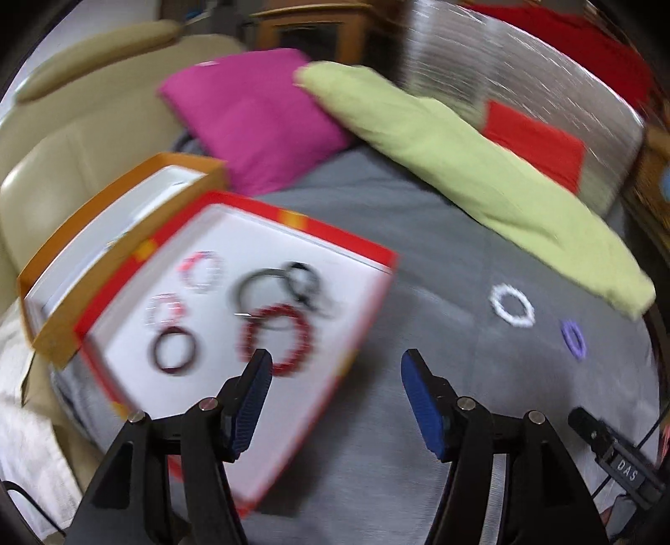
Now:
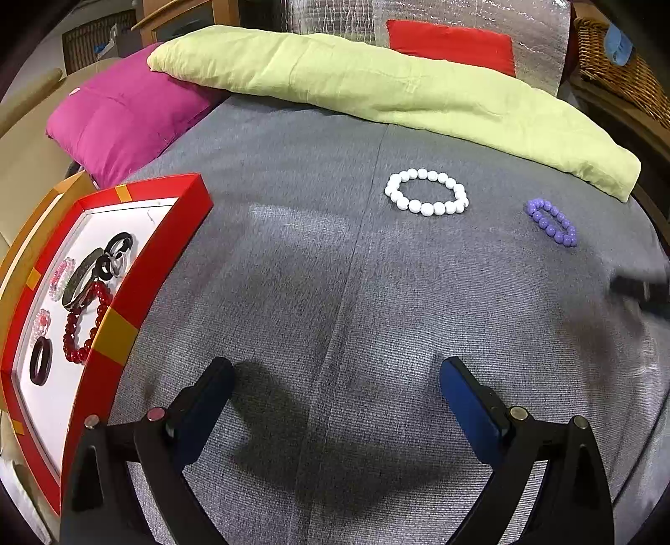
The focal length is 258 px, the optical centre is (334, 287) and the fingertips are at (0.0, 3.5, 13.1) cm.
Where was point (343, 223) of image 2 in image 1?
[469, 318]
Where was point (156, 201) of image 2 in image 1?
[336, 247]
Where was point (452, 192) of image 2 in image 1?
[525, 309]
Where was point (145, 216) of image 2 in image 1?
[318, 254]
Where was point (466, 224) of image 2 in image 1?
[529, 333]
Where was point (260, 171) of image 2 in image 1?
[411, 251]
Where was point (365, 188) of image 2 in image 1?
[479, 292]
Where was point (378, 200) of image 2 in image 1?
[486, 304]
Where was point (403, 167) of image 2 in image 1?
[499, 279]
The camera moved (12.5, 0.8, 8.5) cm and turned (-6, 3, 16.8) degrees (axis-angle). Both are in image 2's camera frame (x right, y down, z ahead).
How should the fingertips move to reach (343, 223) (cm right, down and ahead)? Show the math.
In image 1: (469, 318)
Lens distortion: too large to triangulate
Depth ≈ 16.8 cm
Right of the camera = (x - centre x) * depth / focal length = (343 - 334) * 16.8 / 258 = 0.6 cm
Down from the camera = (y - centre y) * depth / focal length = (223 - 287) * 16.8 / 258 = -4.2 cm
Offset = (right, down, depth) - fingertips = (0.6, -4.2, 16.8) - (0.0, 3.5, 13.1) = (0.6, -7.7, 3.7) cm
Would closing now pinch that exact spot? no
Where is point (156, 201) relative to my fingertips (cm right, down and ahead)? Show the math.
In image 1: (336, 247)
Lens distortion: too large to triangulate
Depth ≈ 18.5 cm
Right of the camera ≈ -16.3 cm
Down from the camera ≈ -7.9 cm
Offset = (right, down, depth) - fingertips = (-16.3, -7.9, 18.5) - (0.0, 3.5, 13.1) = (-16.3, -11.4, 5.4) cm
Would closing now pinch that exact spot? no
